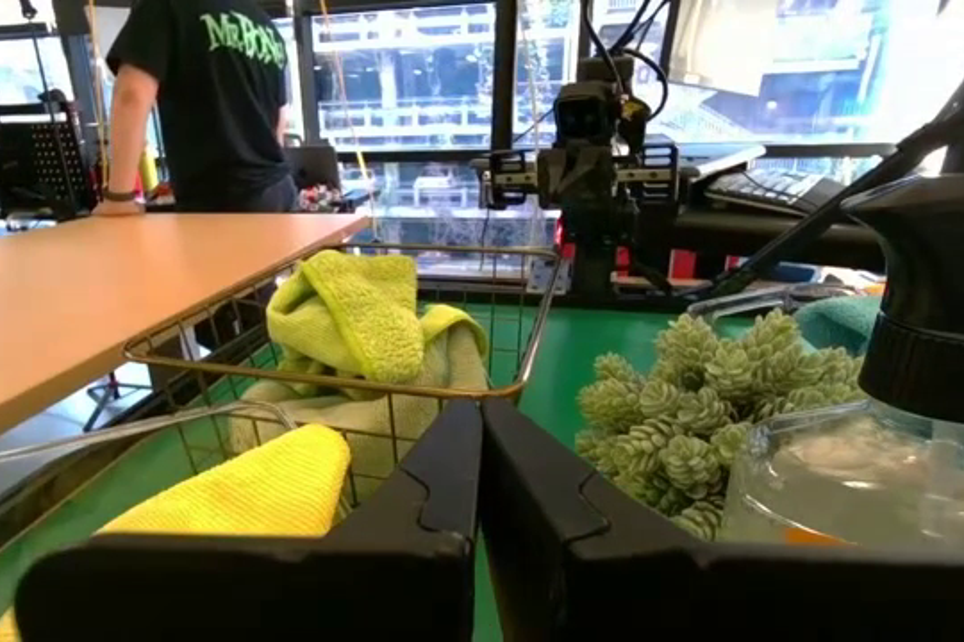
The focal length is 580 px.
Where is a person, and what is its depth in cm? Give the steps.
Location: (209, 90)
Edges: (111, 107), (282, 107)
Apparent size = 282 - 111 = 171 px
Actual size ≈ 41.8 cm
Distance from the camera = focal length × actual size / apparent size = 580 × 41.8 / 171 = 141.8 cm
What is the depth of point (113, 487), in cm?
40.4
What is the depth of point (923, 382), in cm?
14.3
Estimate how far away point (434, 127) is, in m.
3.341
